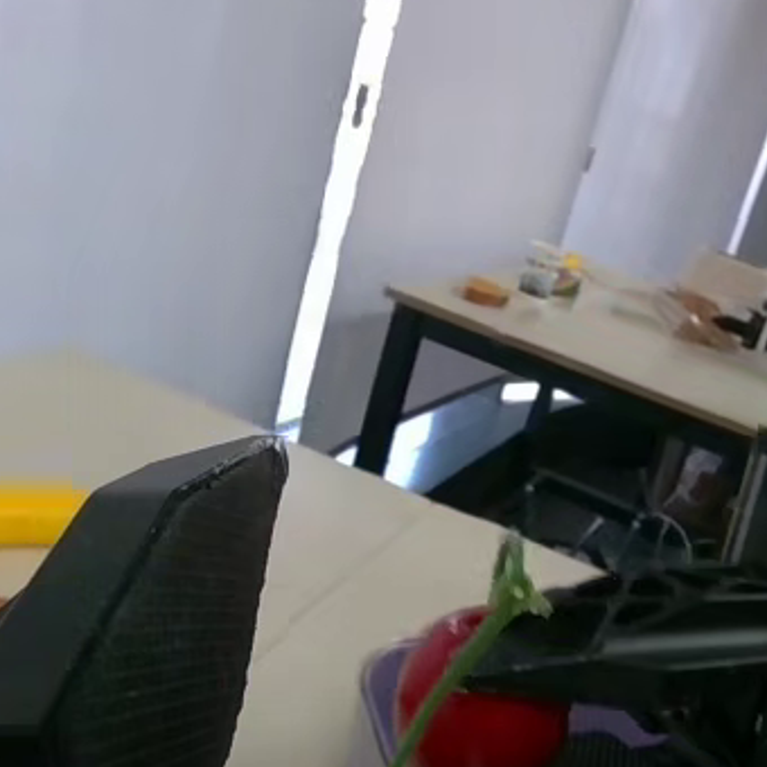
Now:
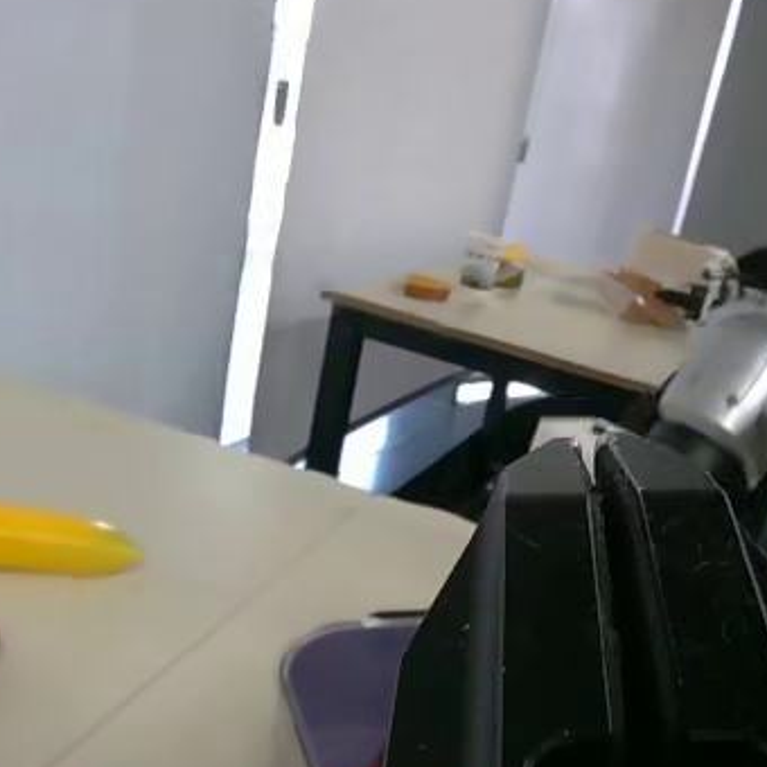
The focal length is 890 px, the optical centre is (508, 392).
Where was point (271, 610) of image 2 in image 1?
[338, 612]
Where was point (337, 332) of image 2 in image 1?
[397, 330]
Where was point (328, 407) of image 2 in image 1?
[382, 399]
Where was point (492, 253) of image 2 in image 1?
[553, 263]
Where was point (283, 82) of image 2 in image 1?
[364, 83]
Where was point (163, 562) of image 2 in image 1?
hidden
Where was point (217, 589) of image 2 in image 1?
[288, 588]
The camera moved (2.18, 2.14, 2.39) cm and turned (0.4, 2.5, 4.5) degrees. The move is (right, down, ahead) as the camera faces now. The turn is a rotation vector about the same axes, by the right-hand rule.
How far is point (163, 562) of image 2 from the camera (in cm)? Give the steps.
Match in image 1: hidden, so can't triangulate
Depth ≈ 54.5 cm
